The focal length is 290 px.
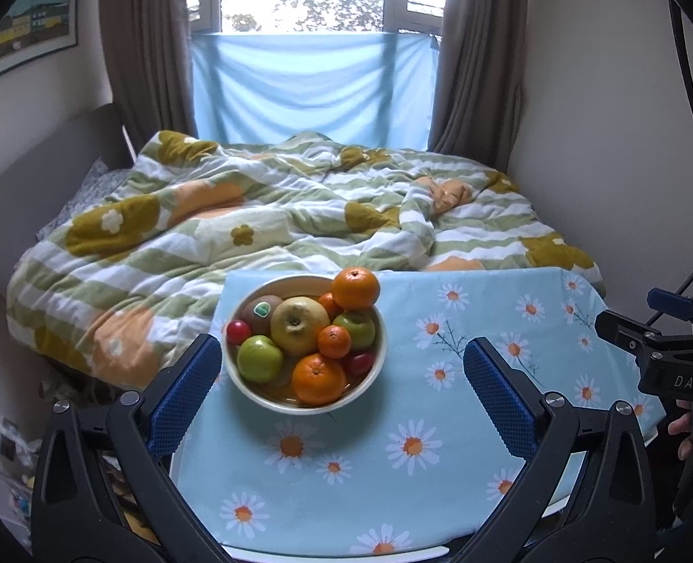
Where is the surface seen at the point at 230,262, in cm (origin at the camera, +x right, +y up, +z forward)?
(-30.8, 4.6, 72.4)

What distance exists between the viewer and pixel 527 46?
822 millimetres

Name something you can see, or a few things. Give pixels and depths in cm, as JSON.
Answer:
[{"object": "rumpled flower-print duvet", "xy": [234, 221], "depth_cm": 75.6}]

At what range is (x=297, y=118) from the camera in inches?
52.57

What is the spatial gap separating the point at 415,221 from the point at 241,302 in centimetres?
55.9

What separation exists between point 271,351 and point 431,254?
0.591 m

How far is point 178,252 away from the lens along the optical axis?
685mm

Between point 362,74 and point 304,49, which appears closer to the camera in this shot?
point 304,49

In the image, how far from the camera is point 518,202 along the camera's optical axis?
3.096 feet

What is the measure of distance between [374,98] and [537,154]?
0.880 m

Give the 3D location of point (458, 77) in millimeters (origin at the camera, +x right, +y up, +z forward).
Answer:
(553, 970, 1059)

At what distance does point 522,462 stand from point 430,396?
0.156 metres

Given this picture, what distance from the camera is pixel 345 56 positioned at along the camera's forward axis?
1.116m

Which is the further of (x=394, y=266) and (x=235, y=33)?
(x=235, y=33)

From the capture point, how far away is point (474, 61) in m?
0.960

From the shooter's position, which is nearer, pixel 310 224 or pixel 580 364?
pixel 580 364

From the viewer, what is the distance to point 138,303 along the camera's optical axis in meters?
0.599

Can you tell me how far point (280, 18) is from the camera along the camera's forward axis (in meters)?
0.945
